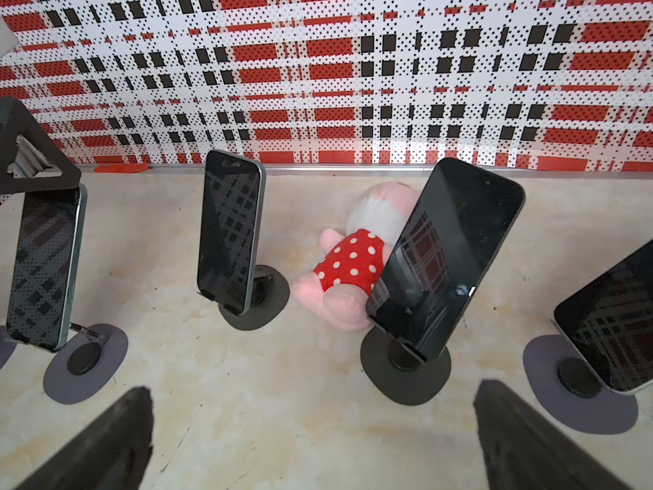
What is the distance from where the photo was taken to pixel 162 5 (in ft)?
1.479

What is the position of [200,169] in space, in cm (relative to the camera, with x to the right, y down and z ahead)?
(-24.7, -14.0, 63.6)

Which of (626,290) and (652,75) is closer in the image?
(626,290)

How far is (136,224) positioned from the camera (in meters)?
0.511

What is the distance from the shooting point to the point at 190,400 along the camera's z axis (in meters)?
0.335

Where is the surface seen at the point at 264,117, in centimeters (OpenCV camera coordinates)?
(-11.0, -21.1, 57.1)

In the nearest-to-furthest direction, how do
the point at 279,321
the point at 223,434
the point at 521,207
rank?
the point at 521,207 < the point at 223,434 < the point at 279,321

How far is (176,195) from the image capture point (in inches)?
21.66

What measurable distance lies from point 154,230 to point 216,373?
0.256 m

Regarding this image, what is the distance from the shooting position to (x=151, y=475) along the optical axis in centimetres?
29.7

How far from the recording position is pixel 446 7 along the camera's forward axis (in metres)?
0.418

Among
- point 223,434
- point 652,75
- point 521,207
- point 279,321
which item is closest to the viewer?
point 521,207

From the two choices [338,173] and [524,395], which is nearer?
[524,395]

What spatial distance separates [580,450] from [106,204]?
0.650 meters

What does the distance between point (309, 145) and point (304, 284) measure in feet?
1.077

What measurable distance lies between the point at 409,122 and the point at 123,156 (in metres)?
0.569

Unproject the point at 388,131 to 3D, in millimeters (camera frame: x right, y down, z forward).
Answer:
(106, -182, 561)

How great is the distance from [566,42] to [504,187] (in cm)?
32.5

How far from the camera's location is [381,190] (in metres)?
0.377

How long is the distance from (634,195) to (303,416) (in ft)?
1.647

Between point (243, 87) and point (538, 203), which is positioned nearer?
point (538, 203)

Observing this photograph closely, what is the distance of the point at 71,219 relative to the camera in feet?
0.986

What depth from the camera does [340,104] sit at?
536 mm
